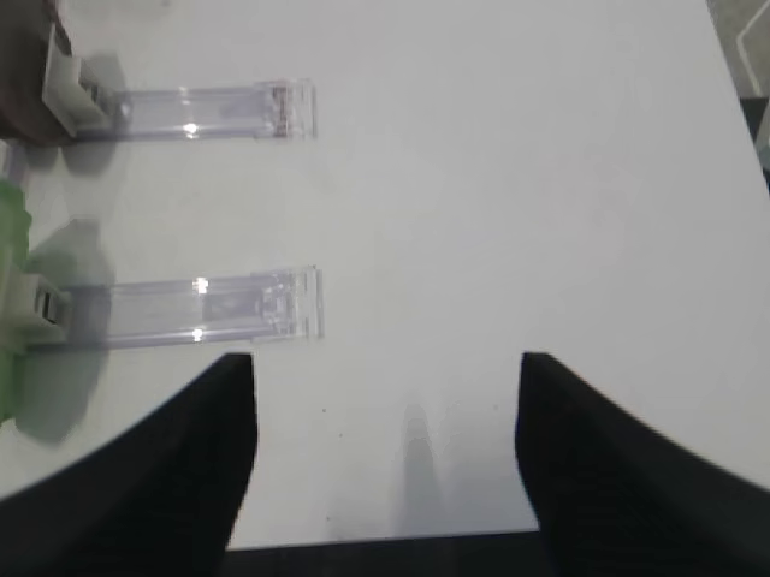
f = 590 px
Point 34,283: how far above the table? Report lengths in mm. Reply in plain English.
Relative to the table, the height of point 34,283 is 38 mm.
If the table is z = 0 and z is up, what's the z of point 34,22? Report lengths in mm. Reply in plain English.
Point 34,22 is 60 mm above the table.
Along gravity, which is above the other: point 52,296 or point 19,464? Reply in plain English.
Of point 52,296 and point 19,464, point 52,296 is higher.
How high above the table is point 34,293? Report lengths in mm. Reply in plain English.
Point 34,293 is 38 mm above the table.
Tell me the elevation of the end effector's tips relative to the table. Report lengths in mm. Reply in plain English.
The fingertips are 181 mm off the table.
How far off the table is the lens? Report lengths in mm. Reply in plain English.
The lens's height over the table is 304 mm.
